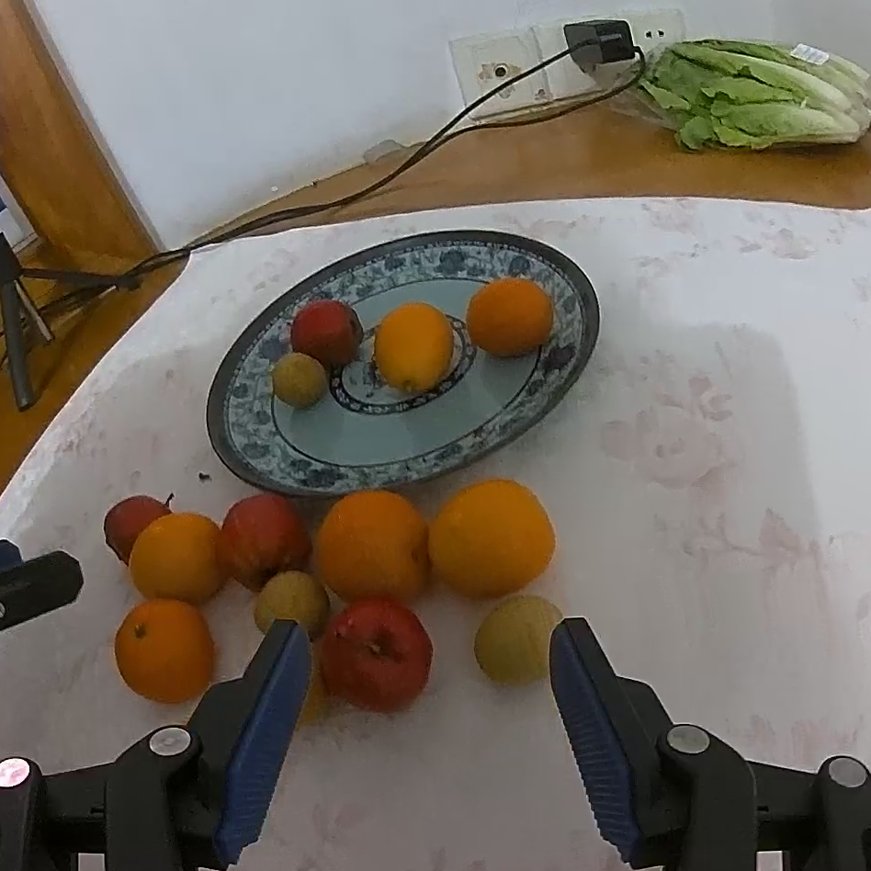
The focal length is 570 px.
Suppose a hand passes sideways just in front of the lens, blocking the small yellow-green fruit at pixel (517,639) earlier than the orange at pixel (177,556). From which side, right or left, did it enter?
right
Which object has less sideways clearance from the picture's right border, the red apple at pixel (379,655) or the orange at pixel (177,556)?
the red apple
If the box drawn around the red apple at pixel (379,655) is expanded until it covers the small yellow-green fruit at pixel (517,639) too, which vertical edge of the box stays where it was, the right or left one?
left
